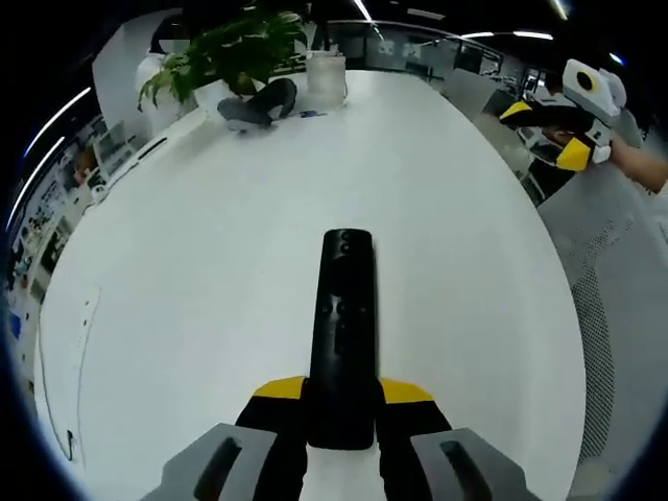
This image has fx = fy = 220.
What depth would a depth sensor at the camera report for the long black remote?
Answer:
4 inches
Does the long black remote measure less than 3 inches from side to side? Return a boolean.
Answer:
True
